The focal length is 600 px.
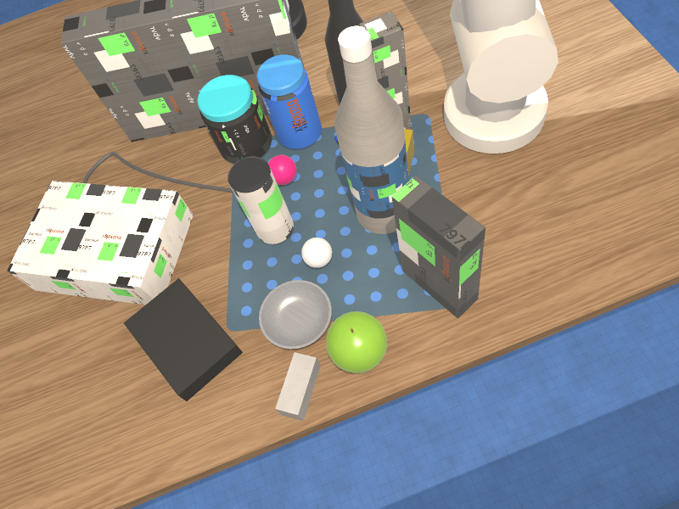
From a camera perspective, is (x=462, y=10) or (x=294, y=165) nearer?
(x=462, y=10)

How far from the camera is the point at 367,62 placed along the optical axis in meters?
0.574

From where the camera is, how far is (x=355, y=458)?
1289mm

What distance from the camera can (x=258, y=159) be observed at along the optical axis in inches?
28.55

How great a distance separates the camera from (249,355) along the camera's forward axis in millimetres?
750

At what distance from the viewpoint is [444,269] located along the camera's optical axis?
0.649 meters

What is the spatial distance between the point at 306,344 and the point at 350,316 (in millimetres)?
72

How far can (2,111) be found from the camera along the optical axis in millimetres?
1041

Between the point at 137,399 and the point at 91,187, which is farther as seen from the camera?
the point at 91,187

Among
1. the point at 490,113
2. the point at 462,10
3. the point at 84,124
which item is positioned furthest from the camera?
the point at 84,124

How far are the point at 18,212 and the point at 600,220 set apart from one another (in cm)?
84.4

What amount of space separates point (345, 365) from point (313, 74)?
508 millimetres

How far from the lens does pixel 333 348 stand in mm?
679

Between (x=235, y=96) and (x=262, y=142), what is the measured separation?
0.084 meters

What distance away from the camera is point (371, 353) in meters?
0.671

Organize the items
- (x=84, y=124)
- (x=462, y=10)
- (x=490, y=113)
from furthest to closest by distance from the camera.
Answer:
(x=84, y=124)
(x=490, y=113)
(x=462, y=10)

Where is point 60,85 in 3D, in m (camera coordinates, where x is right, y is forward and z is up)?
(-0.488, 1.049, 0.296)

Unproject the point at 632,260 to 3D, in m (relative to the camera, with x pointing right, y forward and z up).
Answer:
(0.357, 0.730, -0.008)

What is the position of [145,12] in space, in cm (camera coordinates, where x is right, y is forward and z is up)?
(-25.3, 78.3, 31.7)

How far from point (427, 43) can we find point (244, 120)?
1.112 ft

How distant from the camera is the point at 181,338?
744mm

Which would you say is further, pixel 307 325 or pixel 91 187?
pixel 91 187

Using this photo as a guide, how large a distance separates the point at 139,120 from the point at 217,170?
14.6cm
